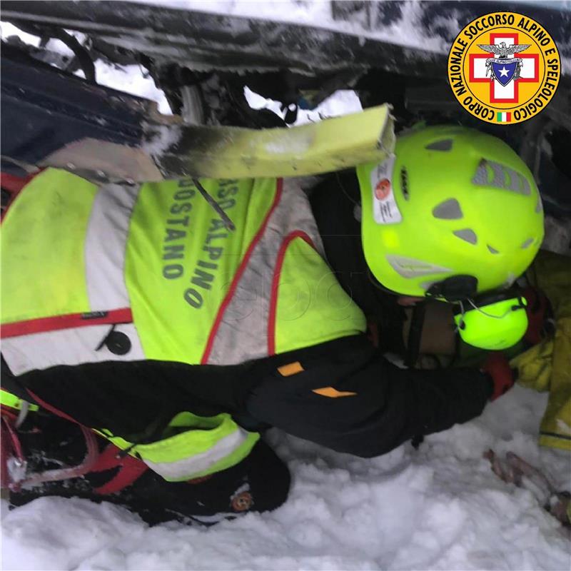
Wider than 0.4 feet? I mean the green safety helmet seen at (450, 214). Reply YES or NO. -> YES.
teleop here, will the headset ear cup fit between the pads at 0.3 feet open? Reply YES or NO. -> YES.
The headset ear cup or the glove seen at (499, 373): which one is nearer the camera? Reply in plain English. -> The headset ear cup is nearer the lens.
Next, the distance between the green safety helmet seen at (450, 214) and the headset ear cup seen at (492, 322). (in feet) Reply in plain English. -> That's roughly 0.6 feet.
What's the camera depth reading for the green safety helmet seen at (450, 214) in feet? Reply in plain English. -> 3.8 feet from the camera.
